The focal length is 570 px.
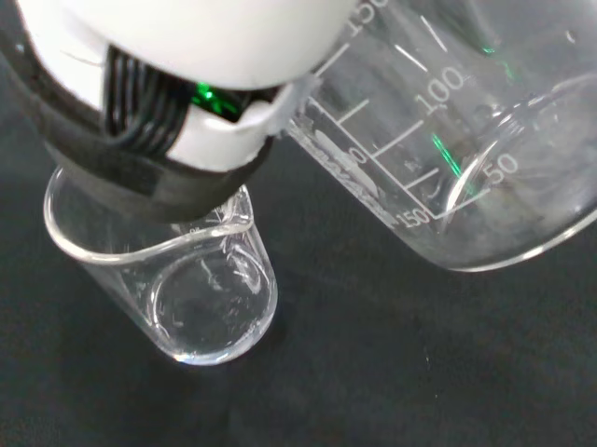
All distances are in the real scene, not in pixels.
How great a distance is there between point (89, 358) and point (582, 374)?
0.22 m

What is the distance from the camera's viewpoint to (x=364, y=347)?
0.847 feet

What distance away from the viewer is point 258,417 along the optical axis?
0.807ft

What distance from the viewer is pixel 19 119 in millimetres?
377

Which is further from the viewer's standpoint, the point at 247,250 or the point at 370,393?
the point at 247,250

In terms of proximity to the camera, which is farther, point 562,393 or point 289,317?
point 289,317

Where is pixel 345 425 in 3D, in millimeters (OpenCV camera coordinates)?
(19, 84, 240)

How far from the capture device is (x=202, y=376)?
26.0 cm

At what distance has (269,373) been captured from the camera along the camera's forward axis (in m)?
0.26

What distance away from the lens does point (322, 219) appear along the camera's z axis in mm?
302

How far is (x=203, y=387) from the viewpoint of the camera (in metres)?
0.26

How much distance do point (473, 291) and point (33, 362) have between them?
21.1 centimetres

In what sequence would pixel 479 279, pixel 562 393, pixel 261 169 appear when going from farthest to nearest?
pixel 261 169 > pixel 479 279 > pixel 562 393

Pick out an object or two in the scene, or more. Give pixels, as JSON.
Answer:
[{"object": "standing beaker", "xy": [176, 279]}]

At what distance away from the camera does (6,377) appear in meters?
0.27

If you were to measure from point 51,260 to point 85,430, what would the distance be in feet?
0.32

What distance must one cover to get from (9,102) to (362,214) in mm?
256

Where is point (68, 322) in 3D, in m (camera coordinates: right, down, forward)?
(-0.115, 0.049, 0.285)
